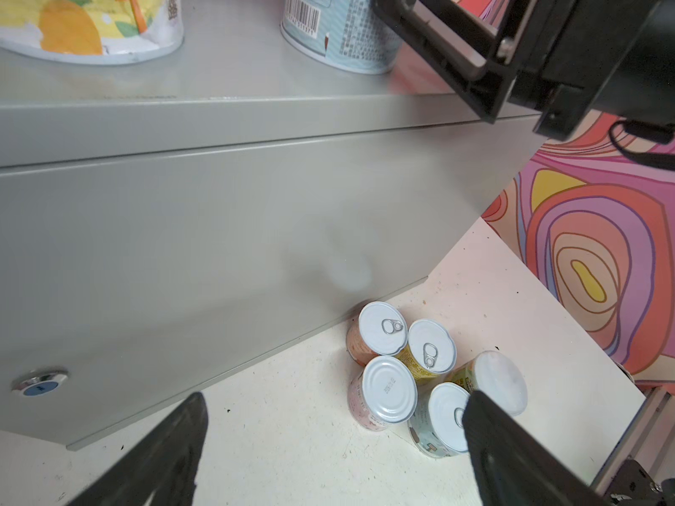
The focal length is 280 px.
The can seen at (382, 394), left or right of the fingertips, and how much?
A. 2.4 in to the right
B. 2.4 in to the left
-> A. 2.4 in to the right
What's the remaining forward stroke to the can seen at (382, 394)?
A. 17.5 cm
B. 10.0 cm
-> A. 17.5 cm
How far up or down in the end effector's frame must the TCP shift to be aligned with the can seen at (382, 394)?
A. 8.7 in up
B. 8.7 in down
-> B. 8.7 in down
